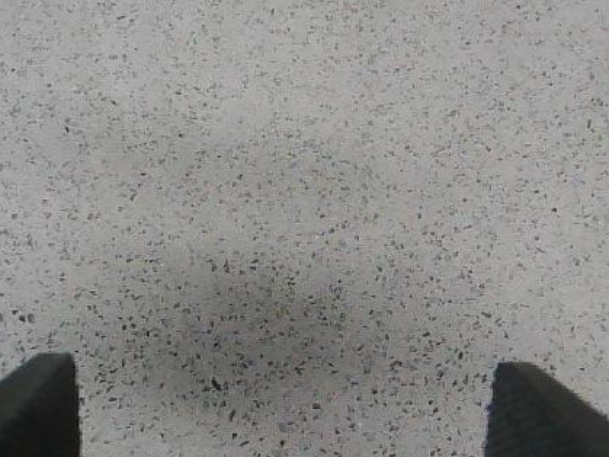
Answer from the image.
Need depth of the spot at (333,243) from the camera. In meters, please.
About 0.309 m from the camera.
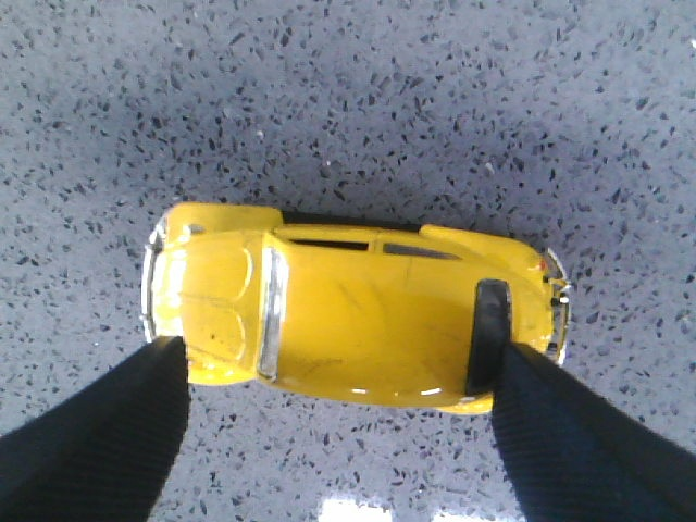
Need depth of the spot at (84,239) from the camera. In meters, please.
About 0.160 m from the camera.
